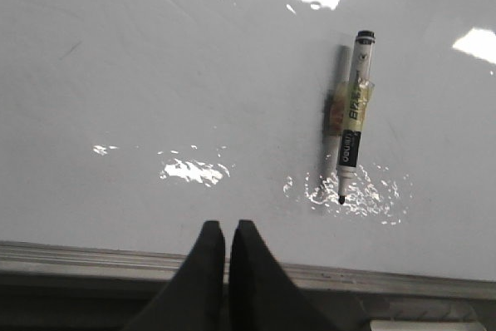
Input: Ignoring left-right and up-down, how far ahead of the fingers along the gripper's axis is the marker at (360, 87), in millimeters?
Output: ~208 millimeters
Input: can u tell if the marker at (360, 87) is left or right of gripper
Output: Right
